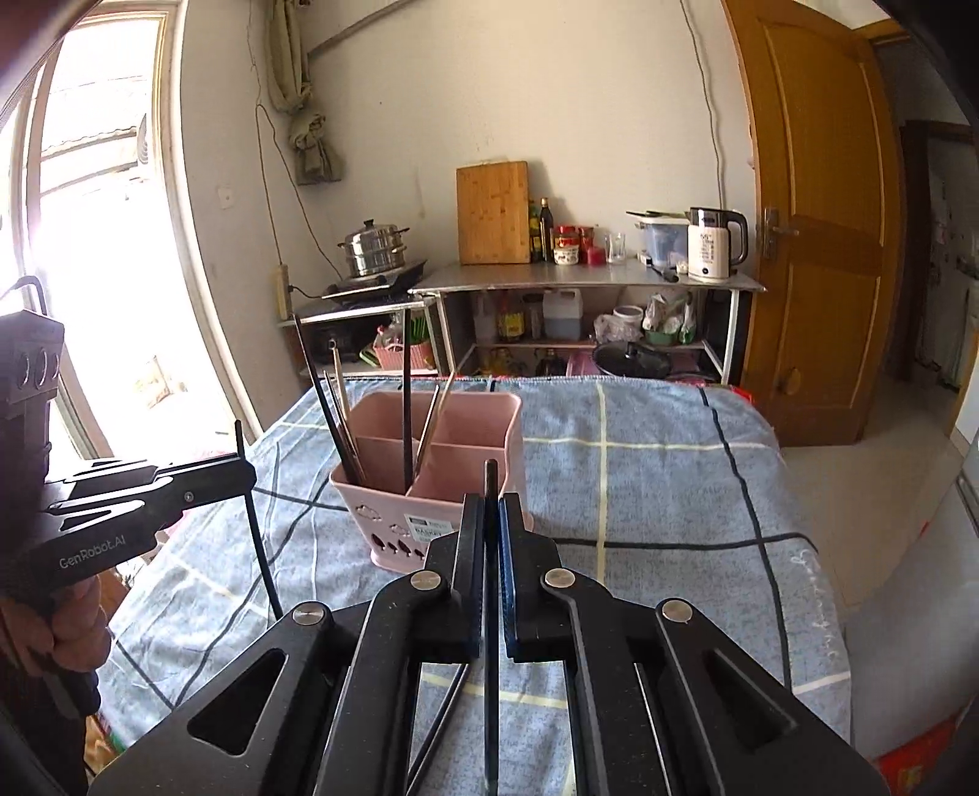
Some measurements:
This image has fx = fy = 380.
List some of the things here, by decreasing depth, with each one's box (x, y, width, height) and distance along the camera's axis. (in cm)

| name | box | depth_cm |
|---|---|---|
| clear plastic container | [472, 290, 25, 54] | 152.5 |
| clear plastic container | [523, 293, 21, 47] | 150.9 |
| clear plastic container | [543, 288, 40, 52] | 146.7 |
| dark glass bottle | [540, 197, 14, 66] | 137.5 |
| wooden cutting board | [457, 161, 73, 104] | 137.1 |
| red lidded jar | [554, 225, 26, 23] | 137.0 |
| pink plastic basket | [373, 340, 63, 30] | 135.8 |
| clear plastic container | [637, 217, 52, 50] | 114.8 |
| white electric kettle | [688, 208, 60, 75] | 94.2 |
| pink plastic basket | [330, 391, 196, 182] | 29.0 |

